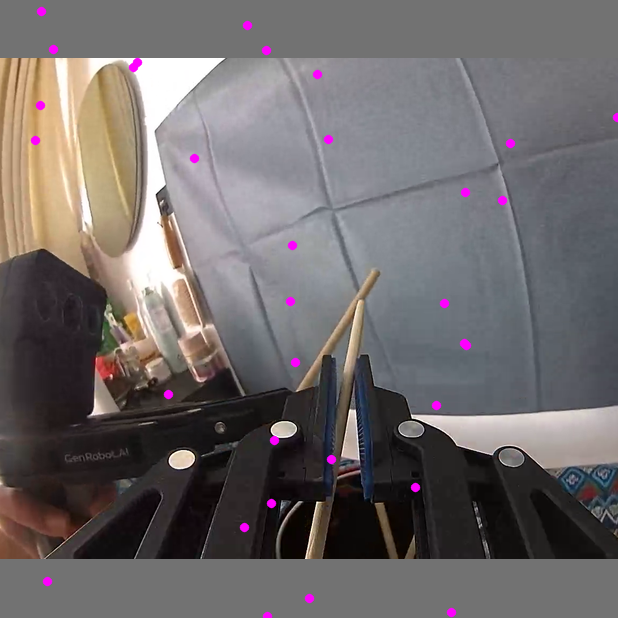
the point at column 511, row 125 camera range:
23.7 cm
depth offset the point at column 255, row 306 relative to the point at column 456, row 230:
25.3 cm
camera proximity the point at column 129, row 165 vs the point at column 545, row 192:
The point at column 545, row 192
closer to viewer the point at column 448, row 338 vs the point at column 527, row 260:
The point at column 527, row 260
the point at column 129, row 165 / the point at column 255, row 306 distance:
50.9 cm
